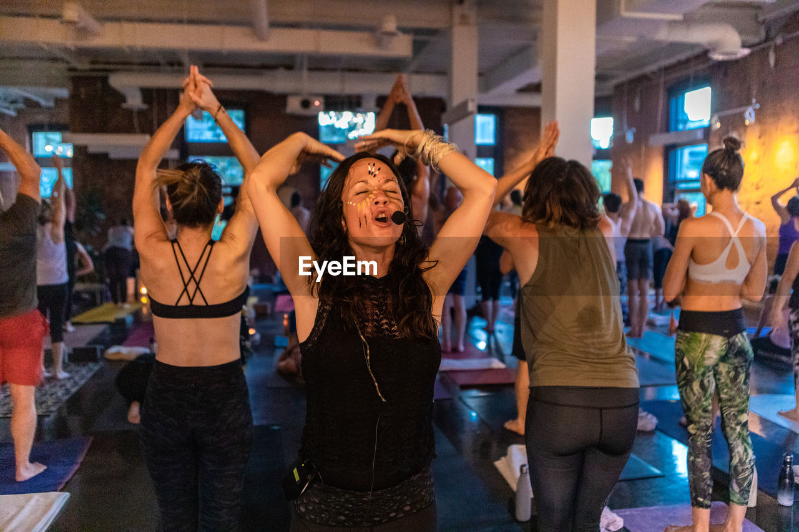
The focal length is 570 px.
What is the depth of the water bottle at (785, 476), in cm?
281.2
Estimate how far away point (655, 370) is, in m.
5.418
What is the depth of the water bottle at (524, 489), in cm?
277.3
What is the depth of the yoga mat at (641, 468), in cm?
331.6
